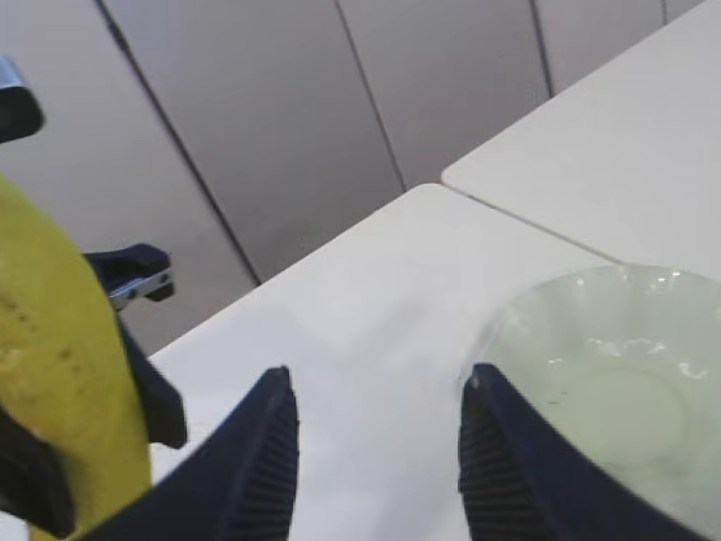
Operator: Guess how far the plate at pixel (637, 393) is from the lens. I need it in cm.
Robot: 48.3 cm.
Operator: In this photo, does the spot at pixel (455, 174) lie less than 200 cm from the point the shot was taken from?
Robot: Yes.
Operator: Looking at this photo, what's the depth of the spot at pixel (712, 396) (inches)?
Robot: 17.7 in.
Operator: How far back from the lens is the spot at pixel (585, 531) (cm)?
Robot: 6.8 cm.
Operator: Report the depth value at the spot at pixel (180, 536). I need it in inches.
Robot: 2.7 in.
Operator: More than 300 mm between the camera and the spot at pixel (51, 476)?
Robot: No.
